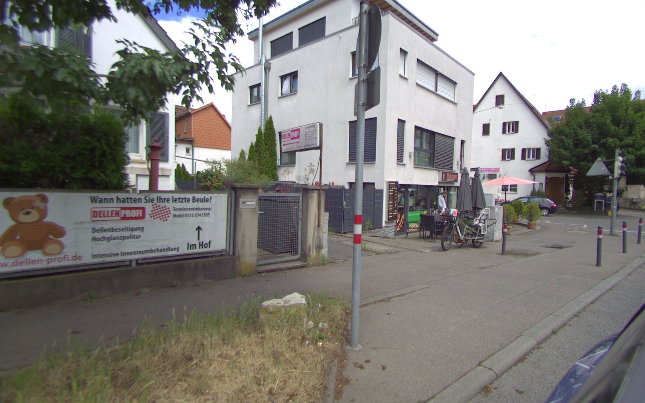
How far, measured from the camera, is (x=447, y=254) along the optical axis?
833 cm

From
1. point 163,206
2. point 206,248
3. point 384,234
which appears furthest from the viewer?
point 384,234

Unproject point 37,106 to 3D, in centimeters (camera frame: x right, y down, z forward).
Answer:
(-671, -208, 796)

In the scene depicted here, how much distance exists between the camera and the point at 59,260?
13.6 feet

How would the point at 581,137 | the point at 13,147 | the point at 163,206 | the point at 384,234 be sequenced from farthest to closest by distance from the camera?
the point at 581,137, the point at 384,234, the point at 163,206, the point at 13,147

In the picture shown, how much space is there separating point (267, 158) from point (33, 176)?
11.8 meters

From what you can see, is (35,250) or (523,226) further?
(523,226)

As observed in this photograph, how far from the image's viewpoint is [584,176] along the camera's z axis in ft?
91.1

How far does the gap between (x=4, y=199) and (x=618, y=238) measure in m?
16.7

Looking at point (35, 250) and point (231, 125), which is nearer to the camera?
point (35, 250)

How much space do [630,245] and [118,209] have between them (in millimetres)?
13555

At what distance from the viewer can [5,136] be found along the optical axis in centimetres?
404

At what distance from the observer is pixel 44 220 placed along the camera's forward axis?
157 inches

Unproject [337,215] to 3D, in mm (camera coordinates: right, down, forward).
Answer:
(630, 567, 11161)

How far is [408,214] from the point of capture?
14531 millimetres

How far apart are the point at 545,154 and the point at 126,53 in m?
35.9

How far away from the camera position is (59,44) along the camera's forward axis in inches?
61.7

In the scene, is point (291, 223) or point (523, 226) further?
point (523, 226)

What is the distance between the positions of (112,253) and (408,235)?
10.4 metres

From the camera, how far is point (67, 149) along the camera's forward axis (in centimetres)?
406

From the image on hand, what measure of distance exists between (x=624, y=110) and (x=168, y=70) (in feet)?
106

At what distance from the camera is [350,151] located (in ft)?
45.4

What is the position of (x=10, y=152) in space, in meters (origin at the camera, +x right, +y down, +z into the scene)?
(-3.50, -0.49, 3.79)
